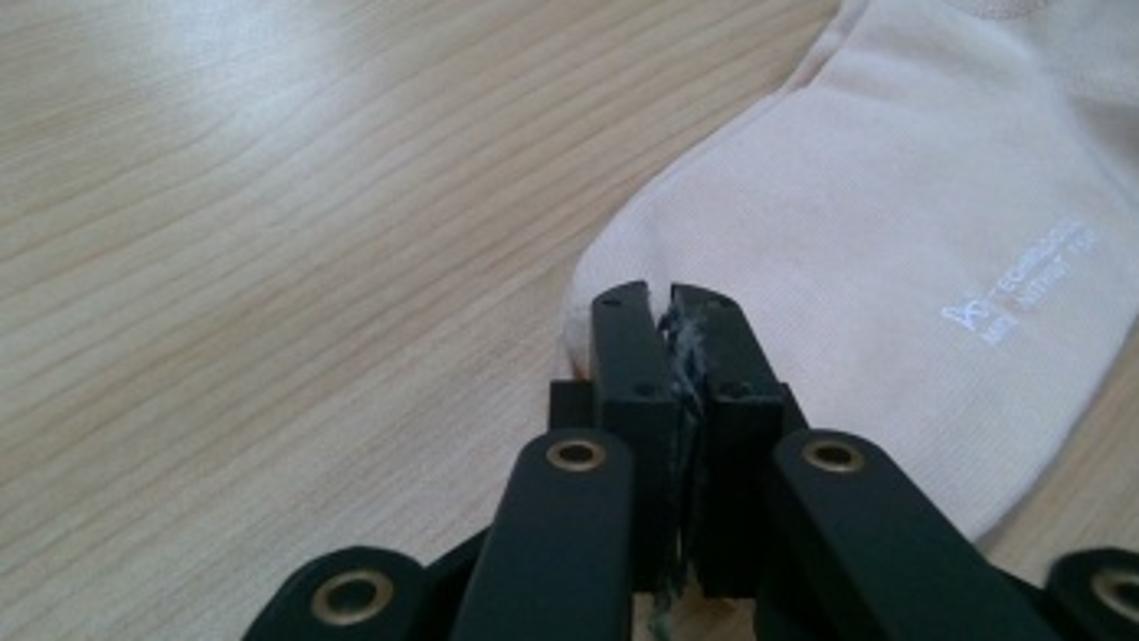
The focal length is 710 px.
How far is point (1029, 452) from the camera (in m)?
0.126
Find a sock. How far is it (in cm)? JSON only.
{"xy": [937, 210], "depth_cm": 14.1}
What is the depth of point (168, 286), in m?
0.137
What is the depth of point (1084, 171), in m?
0.161
